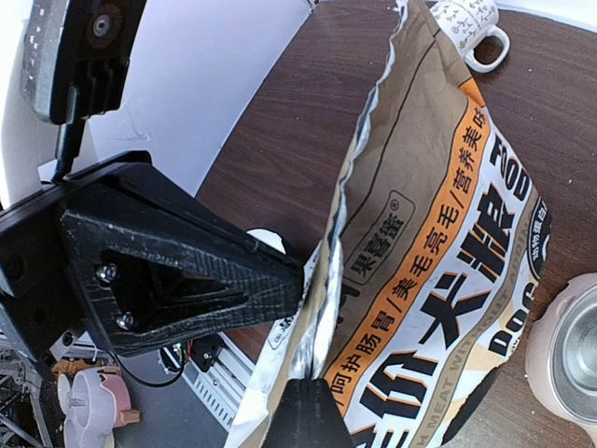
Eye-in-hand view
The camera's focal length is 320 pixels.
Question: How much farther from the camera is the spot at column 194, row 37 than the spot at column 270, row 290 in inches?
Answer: Around 16.9 inches

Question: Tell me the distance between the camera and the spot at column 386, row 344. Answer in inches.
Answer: Around 5.2 inches

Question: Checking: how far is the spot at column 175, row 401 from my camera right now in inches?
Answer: Around 19.2 inches

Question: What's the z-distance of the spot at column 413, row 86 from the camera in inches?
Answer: Around 4.8 inches

